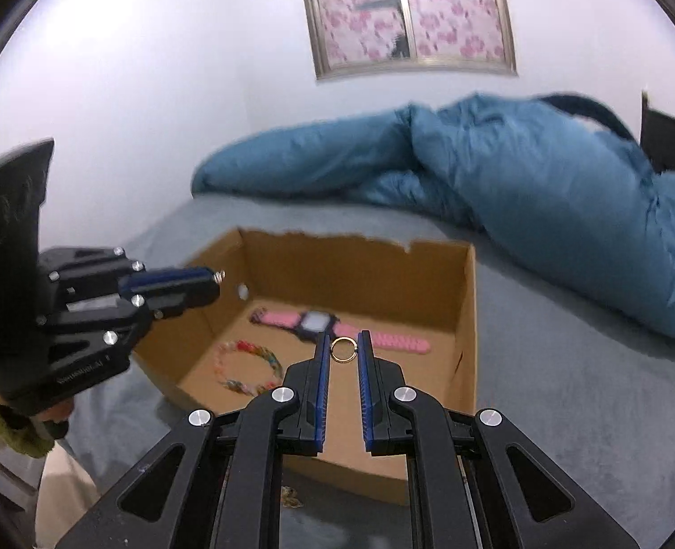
| depth reading for the spot at 446,225 (cm) | 54.8 |
| dist the spot at 554,167 to the spot at 335,302 (cm) | 34.5 |
| lens-to-spot at 137,185 distance (cm) | 127.2 |
